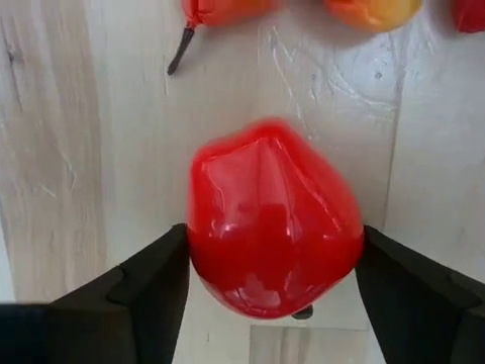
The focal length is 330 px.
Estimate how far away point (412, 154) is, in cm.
10.1
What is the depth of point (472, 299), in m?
0.061
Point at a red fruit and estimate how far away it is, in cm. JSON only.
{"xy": [276, 226], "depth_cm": 8.2}
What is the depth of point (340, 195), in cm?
8.6
